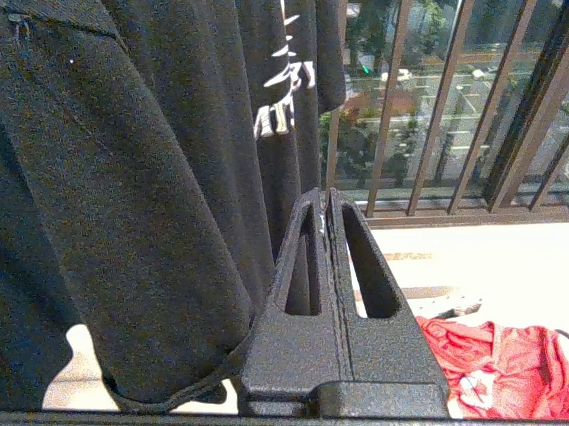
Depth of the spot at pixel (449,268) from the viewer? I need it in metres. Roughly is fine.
About 1.24 m from the camera.
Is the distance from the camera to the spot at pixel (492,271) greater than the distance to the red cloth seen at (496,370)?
Yep.
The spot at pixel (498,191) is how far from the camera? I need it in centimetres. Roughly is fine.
Around 113 cm.
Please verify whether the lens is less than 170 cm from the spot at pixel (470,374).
Yep.
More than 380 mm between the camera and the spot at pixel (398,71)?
Yep.
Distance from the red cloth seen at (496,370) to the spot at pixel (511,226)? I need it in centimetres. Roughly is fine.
It's about 57 cm.
